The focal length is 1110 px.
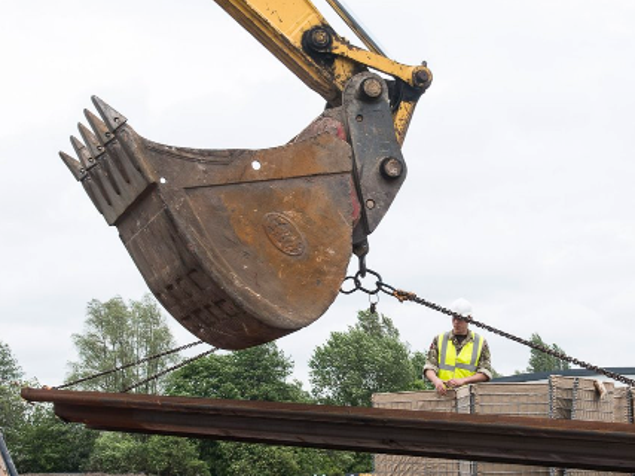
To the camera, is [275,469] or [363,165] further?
[275,469]

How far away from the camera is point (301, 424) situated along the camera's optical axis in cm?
648

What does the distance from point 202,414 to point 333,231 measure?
1494 millimetres

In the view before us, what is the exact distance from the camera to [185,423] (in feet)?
22.1

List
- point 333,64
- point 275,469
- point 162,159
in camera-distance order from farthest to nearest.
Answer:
point 275,469 → point 333,64 → point 162,159

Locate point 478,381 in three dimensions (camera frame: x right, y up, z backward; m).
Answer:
(1.44, -1.29, -9.95)

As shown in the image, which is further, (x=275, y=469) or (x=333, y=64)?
(x=275, y=469)

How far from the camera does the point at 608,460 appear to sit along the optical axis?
594 cm

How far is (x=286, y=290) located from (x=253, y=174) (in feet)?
2.05

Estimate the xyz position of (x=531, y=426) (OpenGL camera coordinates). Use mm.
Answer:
(1157, -1016, -5977)

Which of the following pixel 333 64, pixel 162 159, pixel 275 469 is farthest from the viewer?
pixel 275 469

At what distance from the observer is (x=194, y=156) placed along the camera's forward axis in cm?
571

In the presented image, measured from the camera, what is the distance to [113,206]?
584 cm

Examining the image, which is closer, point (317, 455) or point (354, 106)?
point (354, 106)

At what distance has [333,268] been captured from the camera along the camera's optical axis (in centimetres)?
593

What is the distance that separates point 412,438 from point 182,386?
88.5 ft

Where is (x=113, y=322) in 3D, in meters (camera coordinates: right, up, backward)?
(-9.10, -3.76, -50.00)

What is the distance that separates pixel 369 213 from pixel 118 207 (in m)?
1.40

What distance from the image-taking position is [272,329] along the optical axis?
571 centimetres

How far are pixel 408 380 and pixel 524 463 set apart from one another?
1916 inches

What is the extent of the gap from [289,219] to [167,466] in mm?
28526

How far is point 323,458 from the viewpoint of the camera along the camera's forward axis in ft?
101

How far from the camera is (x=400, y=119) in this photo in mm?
6666
